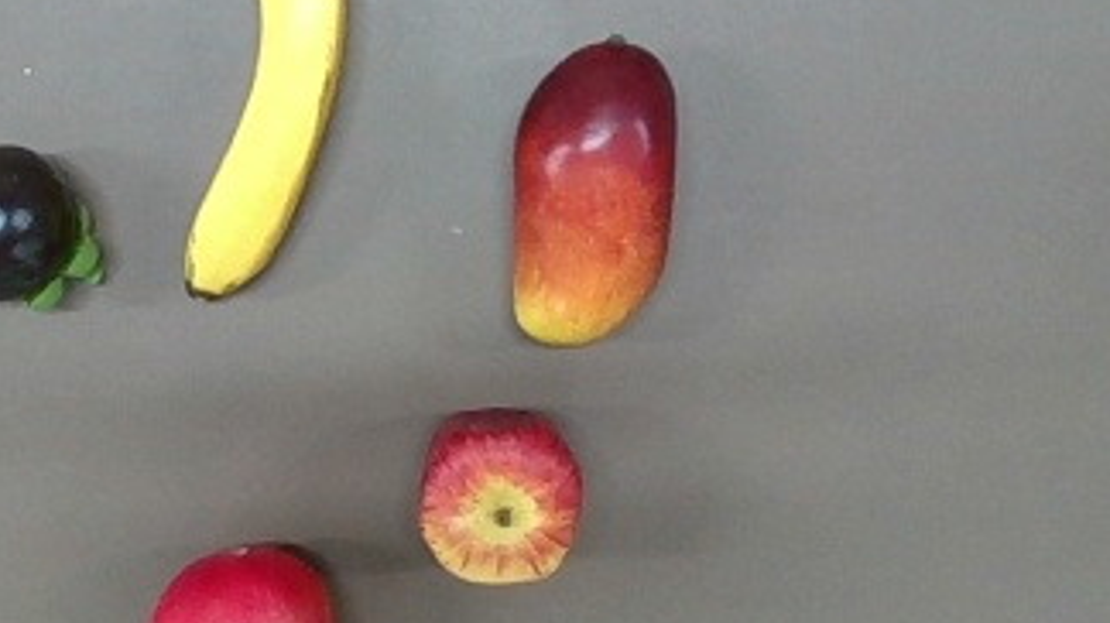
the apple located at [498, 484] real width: 6 centimeters.
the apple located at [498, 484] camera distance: 51 centimeters.
